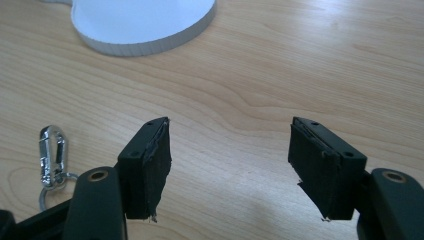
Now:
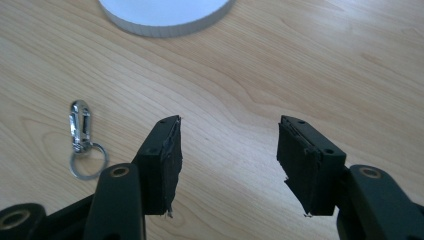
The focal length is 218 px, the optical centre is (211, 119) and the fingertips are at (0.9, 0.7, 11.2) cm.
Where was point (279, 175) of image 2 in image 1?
[291, 181]
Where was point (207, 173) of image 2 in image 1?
[206, 191]
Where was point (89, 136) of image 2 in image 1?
[64, 166]
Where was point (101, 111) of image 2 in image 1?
[79, 137]
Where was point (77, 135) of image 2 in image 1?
[47, 164]
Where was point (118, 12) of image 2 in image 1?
[95, 36]
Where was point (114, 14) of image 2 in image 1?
[91, 38]
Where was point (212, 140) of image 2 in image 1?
[208, 152]
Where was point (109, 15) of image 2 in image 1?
[87, 41]
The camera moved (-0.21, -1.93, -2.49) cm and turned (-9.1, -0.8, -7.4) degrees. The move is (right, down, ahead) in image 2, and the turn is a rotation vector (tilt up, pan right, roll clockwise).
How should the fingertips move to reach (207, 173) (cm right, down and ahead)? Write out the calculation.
Match in image 1: (206, 191)
Lens distortion: small
Without the rotation = (206, 191) rotated by (9.1, 0.8, 7.4) degrees = (202, 153)
Disparity in y = 153 - 173 = -20 px
Pixels from centre = 153 - 119 = 34 px
Depth = (focal length * move down - pixels from centre * move ahead) / disparity = (218 * (-1.93) - 34 * (-2.49)) / (-20) = (-420.74 - (-84.66)) / (-20) = -336.08 / (-20) = 16.8 cm
Right of the camera = (x - centre x) * depth / focal length = (207 - 211) * 16.8 / 218 = -0.3 cm
Down from the camera = (y - centre y) * depth / focal length = (173 - 119) * 16.8 / 218 = 4.2 cm
From the fingertips = (right, down, depth) - fingertips = (-0.3, 4.2, 16.8) - (0.9, 0.7, 11.2) = (-1.2, 3.5, 5.6) cm
Between the fingers? no
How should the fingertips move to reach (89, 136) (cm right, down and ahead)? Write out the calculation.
Match in image 1: (64, 166)
Lens distortion: small
Without the rotation = (64, 166) rotated by (9.1, 0.8, 7.4) degrees = (68, 112)
Disparity in y = 112 - 136 = -24 px
Pixels from centre = 112 - 119 = -7 px
Depth = (focal length * move down - pixels from centre * move ahead) / disparity = (218 * (-1.93) - (-7) * (-2.49)) / (-24) = (-420.74 - 17.43) / (-24) = -438.17 / (-24) = 18.3 cm
Right of the camera = (x - centre x) * depth / focal length = (89 - 211) * 18.3 / 218 = -10.2 cm
Down from the camera = (y - centre y) * depth / focal length = (136 - 119) * 18.3 / 218 = 1.4 cm
From the fingertips = (right, down, depth) - fingertips = (-10.2, 1.4, 18.3) - (0.9, 0.7, 11.2) = (-11.1, 0.7, 7.1) cm
Between the fingers? no
